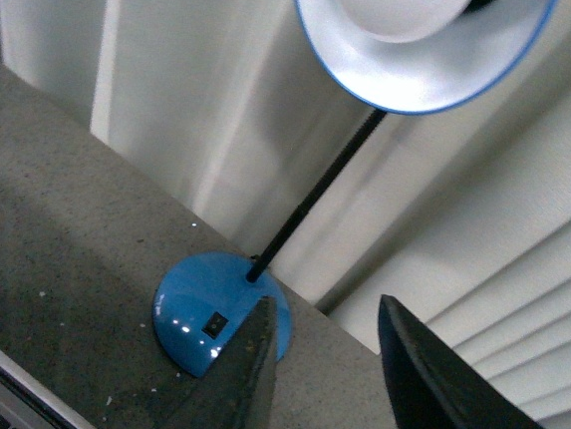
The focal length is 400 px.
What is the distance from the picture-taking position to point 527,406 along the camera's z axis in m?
0.39

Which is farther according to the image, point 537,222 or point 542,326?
point 542,326

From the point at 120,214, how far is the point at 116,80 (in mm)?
140

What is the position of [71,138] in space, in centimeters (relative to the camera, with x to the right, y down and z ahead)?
(-25.6, -9.1, 47.3)

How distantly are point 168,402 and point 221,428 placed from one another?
0.985 feet

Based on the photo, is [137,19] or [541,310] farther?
[137,19]

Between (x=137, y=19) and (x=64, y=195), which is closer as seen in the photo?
(x=137, y=19)

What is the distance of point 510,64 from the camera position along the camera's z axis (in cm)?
14.9

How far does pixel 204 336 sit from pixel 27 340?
13.6 centimetres

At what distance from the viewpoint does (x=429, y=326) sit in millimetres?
395

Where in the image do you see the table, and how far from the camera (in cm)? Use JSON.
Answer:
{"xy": [78, 234], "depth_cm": 38.8}

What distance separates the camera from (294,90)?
0.36 metres

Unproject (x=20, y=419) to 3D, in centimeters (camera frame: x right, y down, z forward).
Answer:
(-18.0, 13.9, 26.6)

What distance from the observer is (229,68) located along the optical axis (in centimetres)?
41.4

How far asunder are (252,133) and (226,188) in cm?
7.8

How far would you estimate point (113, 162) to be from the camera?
1.561ft

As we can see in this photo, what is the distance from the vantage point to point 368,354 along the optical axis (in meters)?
0.45

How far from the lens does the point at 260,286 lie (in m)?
0.41
